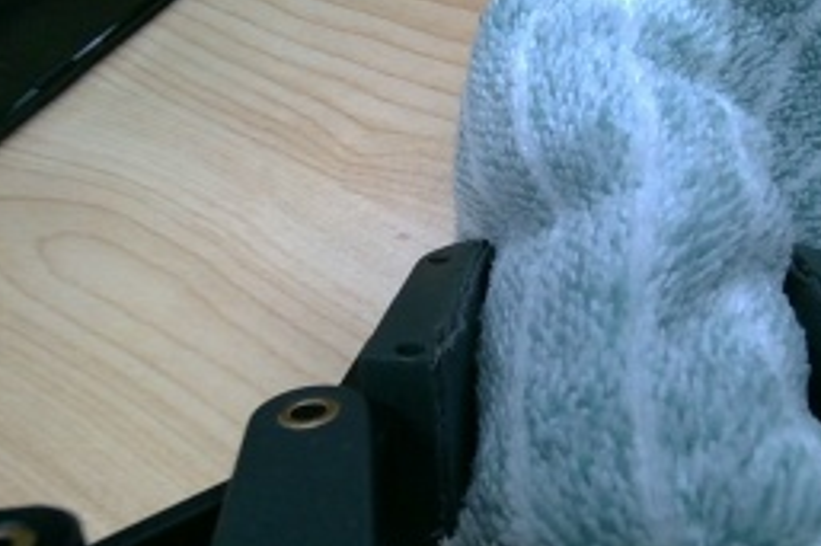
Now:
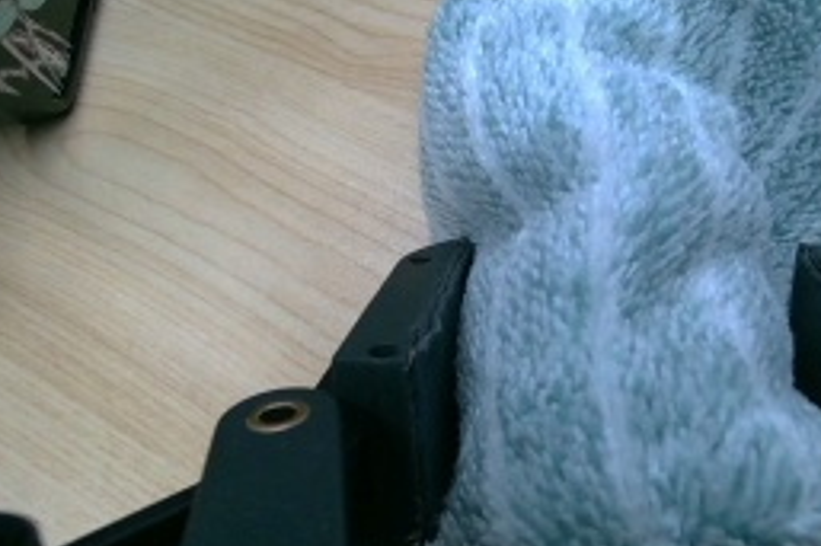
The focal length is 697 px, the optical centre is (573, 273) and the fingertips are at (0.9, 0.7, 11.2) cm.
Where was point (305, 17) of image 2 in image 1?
[304, 106]
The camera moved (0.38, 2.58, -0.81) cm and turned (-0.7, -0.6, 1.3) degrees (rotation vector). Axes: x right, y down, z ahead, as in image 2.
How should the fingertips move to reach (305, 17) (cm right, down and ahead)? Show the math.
Match in image 1: (304, 106)
Lens distortion: small
With the camera's turn undone = (304, 106) rotated by (0.7, 0.6, -1.3) degrees = (308, 104)
Disparity in y = 104 - 17 = 87 px
Pixels from centre = 104 - 273 = -169 px
Depth = (focal length * move down - pixels from centre * move ahead) / disparity = (697 * 2.58 - (-169) * (-0.81)) / 87 = (1798.26 - 136.89) / 87 = 1661.37 / 87 = 19.1 cm
Right of the camera = (x - centre x) * depth / focal length = (305 - 573) * 19.1 / 697 = -7.3 cm
Down from the camera = (y - centre y) * depth / focal length = (17 - 273) * 19.1 / 697 = -7.0 cm
Offset = (right, down, depth) - fingertips = (-7.3, -7.0, 19.1) - (0.9, 0.7, 11.2) = (-8.2, -7.7, 7.9) cm
If I closed now, would that point be between the fingertips? no
